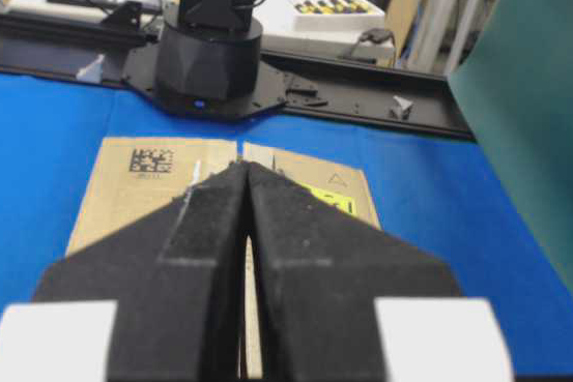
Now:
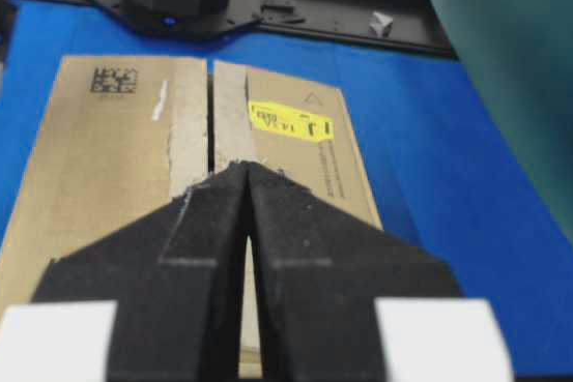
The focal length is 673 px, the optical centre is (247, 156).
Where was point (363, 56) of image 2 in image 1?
[383, 138]
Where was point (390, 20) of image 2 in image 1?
[409, 103]
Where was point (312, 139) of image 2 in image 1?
hidden
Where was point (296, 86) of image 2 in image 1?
[321, 167]
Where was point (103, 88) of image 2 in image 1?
[140, 168]
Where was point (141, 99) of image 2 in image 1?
[176, 178]
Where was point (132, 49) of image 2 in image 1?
[165, 130]
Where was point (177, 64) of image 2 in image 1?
[209, 146]
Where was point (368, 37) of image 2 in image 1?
[388, 120]
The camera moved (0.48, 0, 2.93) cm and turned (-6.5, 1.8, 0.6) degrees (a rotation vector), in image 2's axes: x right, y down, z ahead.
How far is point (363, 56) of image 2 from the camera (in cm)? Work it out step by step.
Match in image 1: (383, 138)
Lens distortion: small
Corrected for the turn = (383, 138) rotated by (6.5, -1.8, -0.6) degrees = (362, 60)
Disparity in y = 60 - 56 = 4 px, too small to triangulate
Estimated depth: about 79.3 cm
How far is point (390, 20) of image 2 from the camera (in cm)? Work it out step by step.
Match in image 1: (409, 103)
Lens distortion: small
Corrected for the turn = (409, 103) rotated by (6.5, -1.8, -0.6) degrees = (388, 24)
Disparity in y = 24 - 20 = 4 px, too small to triangulate
Estimated depth: about 85.9 cm
